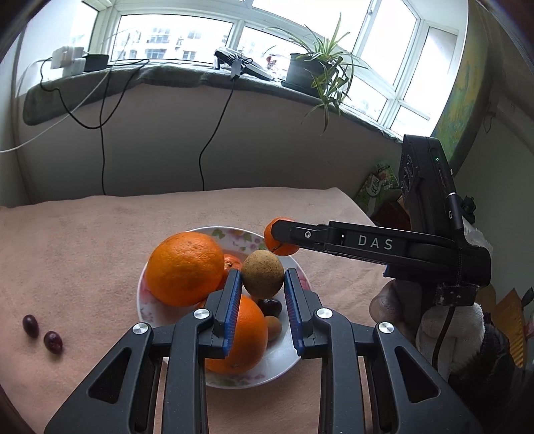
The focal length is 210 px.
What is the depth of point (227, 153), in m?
0.448
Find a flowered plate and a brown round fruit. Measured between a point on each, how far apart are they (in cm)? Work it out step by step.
Flowered plate: at (240, 243), depth: about 24.3 cm
Brown round fruit: at (262, 273), depth: about 11.9 cm
Gap across the image: about 2.8 cm
Depth gap = 24.3 - 11.9 = 12.4 cm
Total distance = sqrt(gap across the image^2 + depth gap^2) = sqrt(2.8^2 + 12.4^2) = 12.7 cm
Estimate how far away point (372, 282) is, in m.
0.285
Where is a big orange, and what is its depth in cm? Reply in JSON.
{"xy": [186, 265], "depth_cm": 13.8}
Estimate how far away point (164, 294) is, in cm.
13.7
